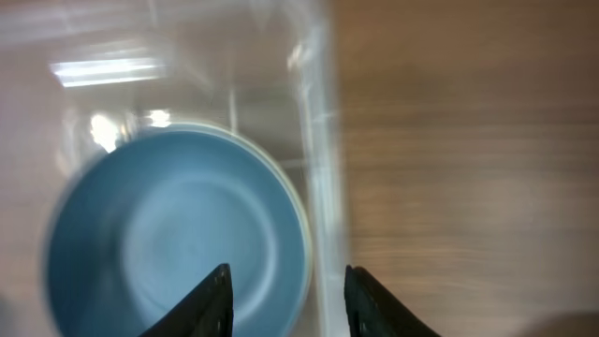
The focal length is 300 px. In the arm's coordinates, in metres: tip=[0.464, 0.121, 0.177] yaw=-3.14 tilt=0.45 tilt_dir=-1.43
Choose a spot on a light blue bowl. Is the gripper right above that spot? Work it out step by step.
Light blue bowl: at (183, 205)
Where the gripper would land: (310, 209)
Offset right in the picture ~ -0.110 m
Offset up in the picture ~ 0.004 m
Picture right, in the arm's axes = (cos(yaw), sin(yaw)) = (cos(-3.14), sin(-3.14)) = (-1.000, -0.002)
Picture up, in the arm's axes = (-sin(yaw), cos(yaw)) = (0.002, -1.000)
Move = offset right * picture right + offset up * picture up = -0.110 * (-1.000, -0.002) + 0.004 * (0.002, -1.000) = (0.110, -0.004) m
Target = tip + move = (0.464, 0.121) + (0.110, -0.004) = (0.574, 0.117) m
Length of the move = sqrt(0.110**2 + (-0.004)**2) = 0.110 m
Lined up (within 0.02 m)? 0.110 >= 0.02, so no
